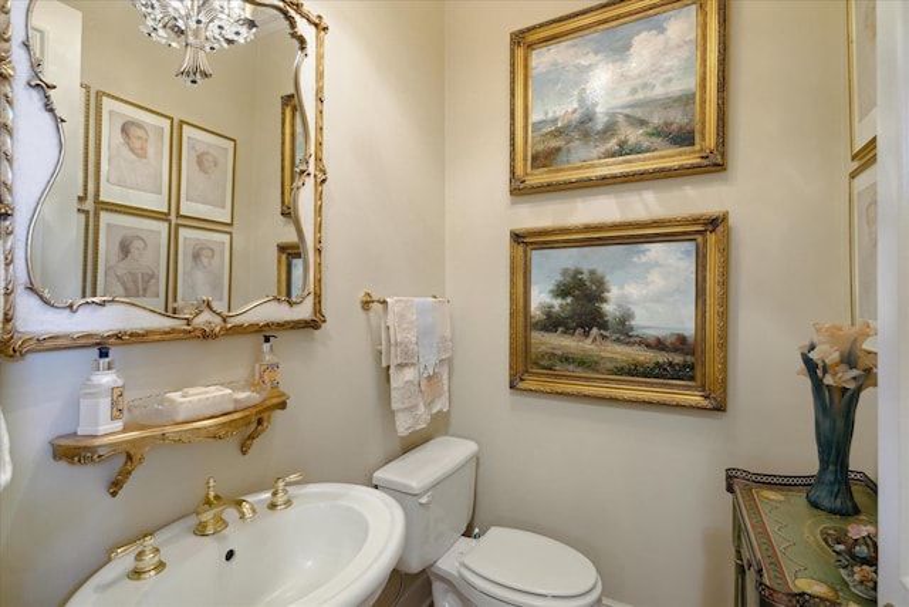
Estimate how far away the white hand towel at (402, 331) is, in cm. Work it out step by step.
Opposite edges: (400, 297), (404, 365)
True size: about 25.7 cm
Size in pixels = sqrt((404 - 400)^2 + (365 - 297)^2) = 68 px
Focal length: about 410 px
Depth = focal length * true size / size in pixels = 410 * 25.7 / 68 = 155.0 cm
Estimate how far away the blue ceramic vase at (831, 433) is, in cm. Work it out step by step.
Opposite edges: (807, 351), (815, 508)
True size: about 38.7 cm
Size in pixels = sqrt((815 - 807)^2 + (508 - 351)^2) = 157 px
Depth = focal length * true size / size in pixels = 410 * 38.7 / 157 = 101.1 cm
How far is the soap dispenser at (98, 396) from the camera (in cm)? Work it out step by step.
Opposite edges: (105, 346), (99, 435)
True size: about 17.5 cm
Size in pixels = sqrt((105 - 99)^2 + (435 - 346)^2) = 89 px
Depth = focal length * true size / size in pixels = 410 * 17.5 / 89 = 80.6 cm
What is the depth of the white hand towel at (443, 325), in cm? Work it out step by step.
Opposite edges: (441, 299), (445, 359)
True size: about 26.6 cm
Size in pixels = sqrt((445 - 441)^2 + (359 - 299)^2) = 60 px
Depth = focal length * true size / size in pixels = 410 * 26.6 / 60 = 181.8 cm
